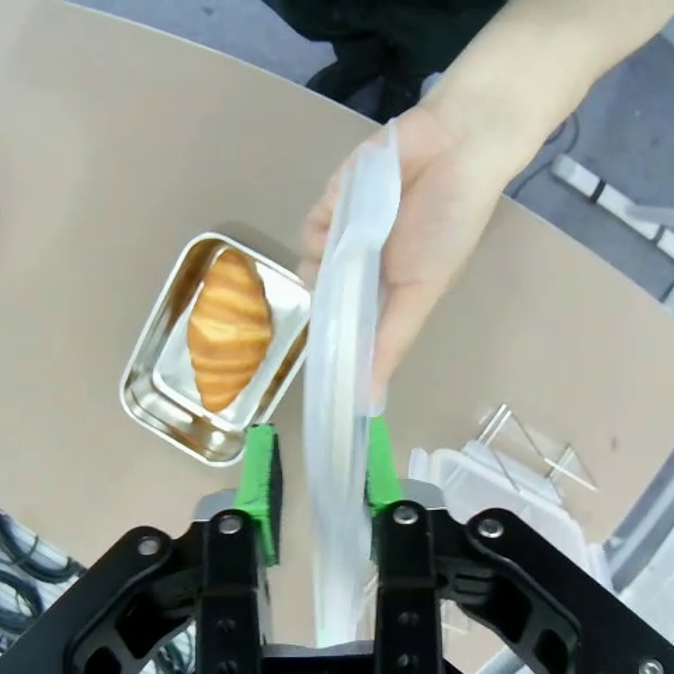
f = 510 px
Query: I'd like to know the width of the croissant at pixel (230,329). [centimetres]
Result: 7.0 centimetres
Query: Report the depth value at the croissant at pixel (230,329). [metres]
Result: 0.413 metres
